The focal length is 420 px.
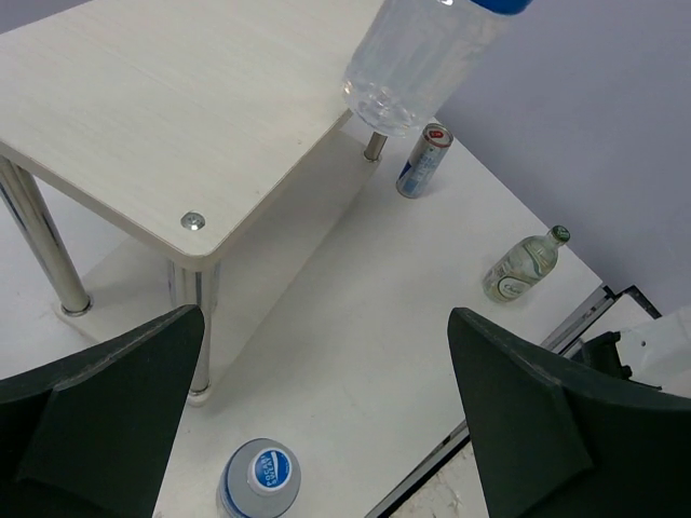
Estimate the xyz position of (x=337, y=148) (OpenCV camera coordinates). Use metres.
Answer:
(-0.006, -0.194, 0.700)

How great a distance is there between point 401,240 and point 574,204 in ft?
1.25

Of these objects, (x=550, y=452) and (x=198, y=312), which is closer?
(x=550, y=452)

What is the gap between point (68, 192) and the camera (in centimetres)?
22.1

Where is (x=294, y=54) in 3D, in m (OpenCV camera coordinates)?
(-0.037, -0.166, 0.329)

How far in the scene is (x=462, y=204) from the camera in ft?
2.66

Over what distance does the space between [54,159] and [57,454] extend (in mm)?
199

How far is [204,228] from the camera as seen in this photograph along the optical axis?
8.66 inches

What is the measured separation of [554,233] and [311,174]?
0.36 m

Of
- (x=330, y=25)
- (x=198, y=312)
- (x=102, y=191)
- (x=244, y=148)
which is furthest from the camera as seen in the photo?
(x=330, y=25)

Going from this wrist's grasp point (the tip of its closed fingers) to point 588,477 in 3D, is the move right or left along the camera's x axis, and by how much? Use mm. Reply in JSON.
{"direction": "right", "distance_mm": 45}

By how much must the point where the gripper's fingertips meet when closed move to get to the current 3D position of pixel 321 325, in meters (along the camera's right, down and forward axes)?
(-0.022, 0.067, 0.444)

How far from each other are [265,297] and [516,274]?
0.38 metres

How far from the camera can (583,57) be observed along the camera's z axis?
70.5 centimetres

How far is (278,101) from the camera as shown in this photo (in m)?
0.29

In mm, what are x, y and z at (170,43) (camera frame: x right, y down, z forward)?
(-122, -159, 300)

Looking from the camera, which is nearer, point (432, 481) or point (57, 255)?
point (57, 255)

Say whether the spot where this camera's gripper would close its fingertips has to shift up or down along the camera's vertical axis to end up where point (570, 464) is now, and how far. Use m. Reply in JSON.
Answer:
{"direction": "down", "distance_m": 0.017}

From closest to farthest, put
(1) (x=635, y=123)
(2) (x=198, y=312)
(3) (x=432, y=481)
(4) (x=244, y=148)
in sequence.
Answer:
(2) (x=198, y=312) → (4) (x=244, y=148) → (3) (x=432, y=481) → (1) (x=635, y=123)

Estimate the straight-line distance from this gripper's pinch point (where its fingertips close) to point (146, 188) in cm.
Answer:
13.7

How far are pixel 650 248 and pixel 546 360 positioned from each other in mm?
835

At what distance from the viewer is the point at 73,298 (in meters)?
0.42

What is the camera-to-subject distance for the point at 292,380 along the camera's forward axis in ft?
1.78

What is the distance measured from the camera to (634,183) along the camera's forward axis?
72.7 cm

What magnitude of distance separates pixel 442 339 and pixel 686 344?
11.36 inches

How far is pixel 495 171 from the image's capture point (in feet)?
3.04

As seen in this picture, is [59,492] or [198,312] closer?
[59,492]
